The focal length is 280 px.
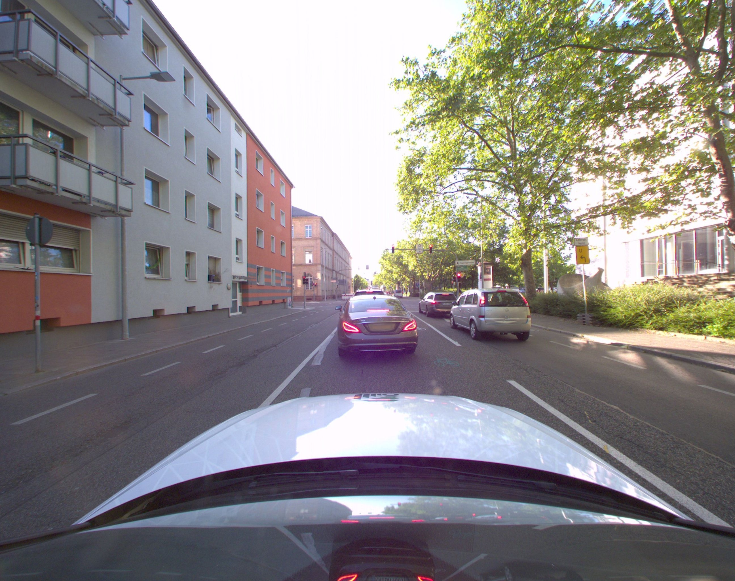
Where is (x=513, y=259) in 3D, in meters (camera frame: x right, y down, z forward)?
(8.87, -1.82, 17.39)

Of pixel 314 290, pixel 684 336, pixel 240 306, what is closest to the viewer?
pixel 684 336

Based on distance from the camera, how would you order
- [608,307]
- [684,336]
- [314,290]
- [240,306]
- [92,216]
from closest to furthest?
1. [684,336]
2. [92,216]
3. [608,307]
4. [240,306]
5. [314,290]

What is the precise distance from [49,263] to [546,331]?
15.9 metres

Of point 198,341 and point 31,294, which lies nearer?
point 31,294

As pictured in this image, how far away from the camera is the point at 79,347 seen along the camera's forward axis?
25.8 feet

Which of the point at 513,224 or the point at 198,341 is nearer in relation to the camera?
the point at 198,341

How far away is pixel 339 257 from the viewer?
65.5m

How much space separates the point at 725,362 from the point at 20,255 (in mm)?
16061

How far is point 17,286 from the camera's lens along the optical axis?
6.52 metres

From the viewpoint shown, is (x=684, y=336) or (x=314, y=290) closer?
(x=684, y=336)

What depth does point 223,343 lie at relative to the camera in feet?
28.8

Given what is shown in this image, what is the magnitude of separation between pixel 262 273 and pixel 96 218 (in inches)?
494

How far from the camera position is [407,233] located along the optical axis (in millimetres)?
47793

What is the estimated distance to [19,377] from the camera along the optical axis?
17.6ft

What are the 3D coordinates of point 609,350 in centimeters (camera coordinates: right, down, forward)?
(599, 154, 696)

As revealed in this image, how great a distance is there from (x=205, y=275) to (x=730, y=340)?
18654 millimetres

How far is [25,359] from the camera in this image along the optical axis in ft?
21.6

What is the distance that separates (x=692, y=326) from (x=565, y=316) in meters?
5.20

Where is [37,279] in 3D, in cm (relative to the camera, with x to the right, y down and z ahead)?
(-844, -23, 692)

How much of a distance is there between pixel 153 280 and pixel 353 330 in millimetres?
9394

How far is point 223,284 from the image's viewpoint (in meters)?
15.3

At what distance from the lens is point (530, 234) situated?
16757mm
